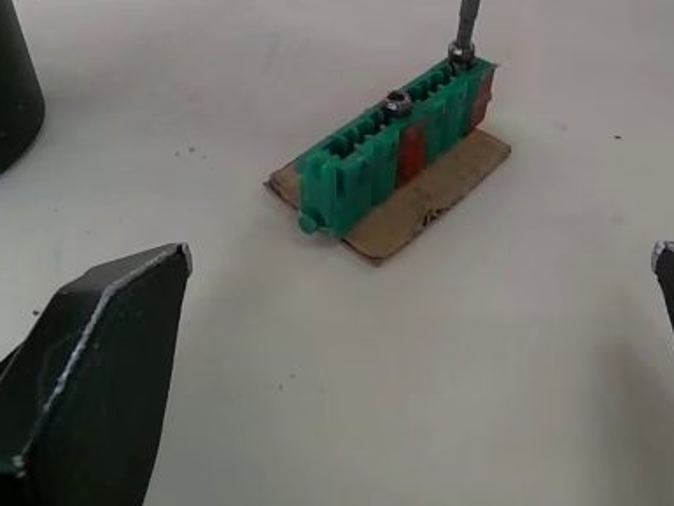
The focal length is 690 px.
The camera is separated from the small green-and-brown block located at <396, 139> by 119 mm.
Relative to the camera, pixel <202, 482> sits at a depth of 91 mm.
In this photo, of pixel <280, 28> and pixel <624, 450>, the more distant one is pixel <280, 28>.
